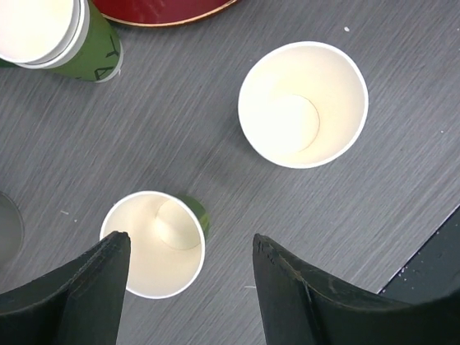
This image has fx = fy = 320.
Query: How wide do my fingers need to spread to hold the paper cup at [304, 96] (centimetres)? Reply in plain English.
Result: The paper cup at [304, 96] measures 8.7 cm across.
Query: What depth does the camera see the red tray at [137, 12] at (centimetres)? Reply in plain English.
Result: Looking through the camera, the red tray at [137, 12] is about 34.1 cm away.
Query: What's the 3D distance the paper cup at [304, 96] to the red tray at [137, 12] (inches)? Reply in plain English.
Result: The estimated distance from the red tray at [137, 12] to the paper cup at [304, 96] is 7.8 in.
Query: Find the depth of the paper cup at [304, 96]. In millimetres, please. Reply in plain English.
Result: From where the picture was taken, the paper cup at [304, 96] is about 318 mm away.
